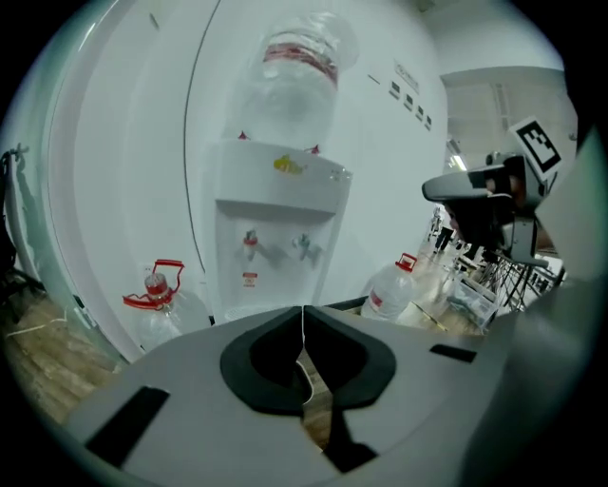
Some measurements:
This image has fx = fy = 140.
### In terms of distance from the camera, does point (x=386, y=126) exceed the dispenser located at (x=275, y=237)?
Yes

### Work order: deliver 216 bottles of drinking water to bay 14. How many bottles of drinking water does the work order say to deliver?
The work order says to deliver 216 bottles.

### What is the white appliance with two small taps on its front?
A water dispenser

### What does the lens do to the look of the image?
Fisheye distortion with dark corners

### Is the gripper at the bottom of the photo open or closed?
Closed or nearly closed

